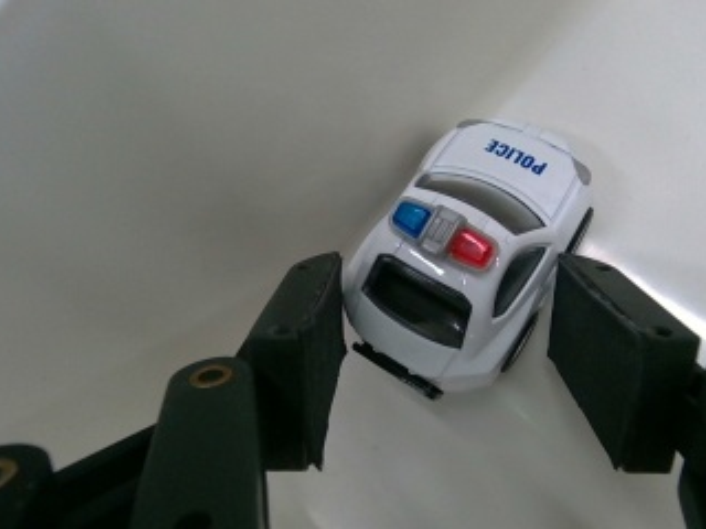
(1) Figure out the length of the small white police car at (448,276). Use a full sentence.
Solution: Physically, the small white police car at (448,276) is about 64 millimetres in length.
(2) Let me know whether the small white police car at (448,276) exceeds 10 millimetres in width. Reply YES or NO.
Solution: YES
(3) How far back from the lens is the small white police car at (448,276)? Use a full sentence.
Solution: The distance from the camera to the small white police car at (448,276) is 93 millimetres.
